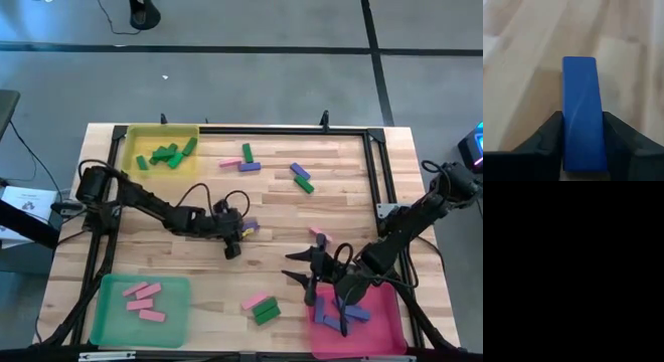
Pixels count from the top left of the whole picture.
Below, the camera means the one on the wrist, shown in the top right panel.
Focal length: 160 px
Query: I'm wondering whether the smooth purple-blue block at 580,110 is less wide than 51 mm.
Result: Yes
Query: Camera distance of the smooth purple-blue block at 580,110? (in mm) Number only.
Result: 96
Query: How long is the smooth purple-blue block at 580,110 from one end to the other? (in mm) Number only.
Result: 71
